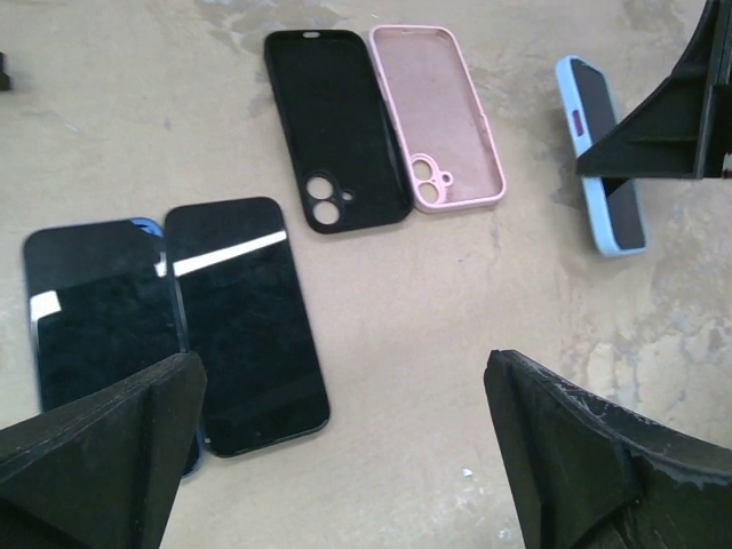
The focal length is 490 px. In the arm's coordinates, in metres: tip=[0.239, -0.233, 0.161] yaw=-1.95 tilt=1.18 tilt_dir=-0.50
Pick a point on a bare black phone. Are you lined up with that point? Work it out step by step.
Bare black phone: at (231, 260)
Where the gripper would land if lowered vertically: (286, 401)
Gap right in the picture ≈ -0.038 m
Gap up in the picture ≈ 0.080 m
Picture right, in the arm's axes = (cos(yaw), sin(yaw)) = (cos(-1.95), sin(-1.95)) = (-0.370, -0.929)
Picture up, in the arm's axes = (-sin(yaw), cos(yaw)) = (0.929, -0.370)
Move = gap right × picture right + gap up × picture up = -0.038 × (-0.370, -0.929) + 0.080 × (0.929, -0.370) = (0.088, 0.006) m
Target = tip + move = (0.239, -0.233) + (0.088, 0.006) = (0.327, -0.227) m
Distance to move = √(0.088² + 0.006²) = 0.088 m
Lined up (within 0.02 m)? 0.088 ≥ 0.02, so no
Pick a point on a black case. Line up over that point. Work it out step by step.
Black case: at (339, 132)
Where the gripper would land if lowered vertically: (286, 401)
Gap right in the picture ≈ 0.025 m
Gap up in the picture ≈ 0.181 m
Picture right, in the arm's axes = (cos(yaw), sin(yaw)) = (cos(-1.95), sin(-1.95)) = (-0.370, -0.929)
Picture up, in the arm's axes = (-sin(yaw), cos(yaw)) = (0.929, -0.370)
Move = gap right × picture right + gap up × picture up = 0.025 × (-0.370, -0.929) + 0.181 × (0.929, -0.370) = (0.159, -0.090) m
Target = tip + move = (0.239, -0.233) + (0.159, -0.090) = (0.398, -0.323) m
Distance to move = √(0.159² + (-0.090)²) = 0.183 m
Lined up before moving (within 0.02 m)? 0.183 ≥ 0.02, so no
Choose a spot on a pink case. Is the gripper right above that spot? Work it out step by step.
Pink case: at (420, 63)
Where the gripper would land if lowered vertically: (286, 401)
Gap right in the picture ≈ 0.086 m
Gap up in the picture ≈ 0.256 m
Picture right, in the arm's axes = (cos(yaw), sin(yaw)) = (cos(-1.95), sin(-1.95)) = (-0.370, -0.929)
Picture up, in the arm's axes = (-sin(yaw), cos(yaw)) = (0.929, -0.370)
Move = gap right × picture right + gap up × picture up = 0.086 × (-0.370, -0.929) + 0.256 × (0.929, -0.370) = (0.206, -0.175) m
Target = tip + move = (0.239, -0.233) + (0.206, -0.175) = (0.445, -0.408) m
Distance to move = √(0.206² + (-0.175)²) = 0.270 m
Lined up (within 0.02 m)? 0.270 ≥ 0.02, so no
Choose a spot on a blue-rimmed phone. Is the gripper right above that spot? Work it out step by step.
Blue-rimmed phone: at (612, 205)
Where the gripper would land if lowered vertically: (286, 401)
Gap right in the picture ≈ 0.222 m
Gap up in the picture ≈ 0.141 m
Picture right, in the arm's axes = (cos(yaw), sin(yaw)) = (cos(-1.95), sin(-1.95)) = (-0.370, -0.929)
Picture up, in the arm's axes = (-sin(yaw), cos(yaw)) = (0.929, -0.370)
Move = gap right × picture right + gap up × picture up = 0.222 × (-0.370, -0.929) + 0.141 × (0.929, -0.370) = (0.049, -0.258) m
Target = tip + move = (0.239, -0.233) + (0.049, -0.258) = (0.288, -0.491) m
Distance to move = √(0.049² + (-0.258)²) = 0.263 m
Lined up (within 0.02 m)? 0.263 ≥ 0.02, so no
